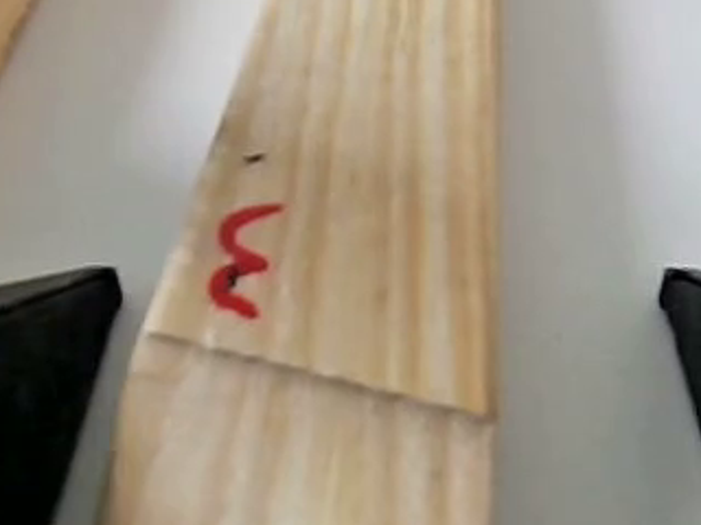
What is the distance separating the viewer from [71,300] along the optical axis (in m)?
0.088

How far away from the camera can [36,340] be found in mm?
81

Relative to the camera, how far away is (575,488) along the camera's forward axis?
0.082 meters

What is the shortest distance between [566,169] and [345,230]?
1.97 inches

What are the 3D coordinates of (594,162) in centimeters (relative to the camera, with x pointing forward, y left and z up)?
(11.1, -4.2, 1.7)

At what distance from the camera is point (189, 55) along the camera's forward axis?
132mm

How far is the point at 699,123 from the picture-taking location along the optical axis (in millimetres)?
114

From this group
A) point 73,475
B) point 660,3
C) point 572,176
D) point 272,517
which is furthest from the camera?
point 660,3

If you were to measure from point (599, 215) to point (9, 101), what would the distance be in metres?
0.108

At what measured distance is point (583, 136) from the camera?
114 millimetres

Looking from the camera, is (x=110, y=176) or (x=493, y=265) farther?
(x=110, y=176)

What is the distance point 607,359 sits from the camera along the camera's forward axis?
0.091 metres

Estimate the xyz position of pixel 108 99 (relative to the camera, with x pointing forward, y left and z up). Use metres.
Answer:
(0.126, 0.045, 0.030)

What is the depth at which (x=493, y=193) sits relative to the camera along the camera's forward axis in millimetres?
83

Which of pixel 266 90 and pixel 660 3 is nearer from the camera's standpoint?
pixel 266 90

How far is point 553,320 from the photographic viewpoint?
0.314 feet

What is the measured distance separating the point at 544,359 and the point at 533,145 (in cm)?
4.1

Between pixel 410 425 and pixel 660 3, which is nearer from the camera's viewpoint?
pixel 410 425

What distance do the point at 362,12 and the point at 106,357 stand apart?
6.3 centimetres

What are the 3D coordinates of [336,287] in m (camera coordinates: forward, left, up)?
(0.075, 0.002, -0.003)

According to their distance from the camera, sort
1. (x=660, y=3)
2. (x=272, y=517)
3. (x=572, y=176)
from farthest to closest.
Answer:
(x=660, y=3) > (x=572, y=176) > (x=272, y=517)

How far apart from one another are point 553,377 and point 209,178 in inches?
2.10
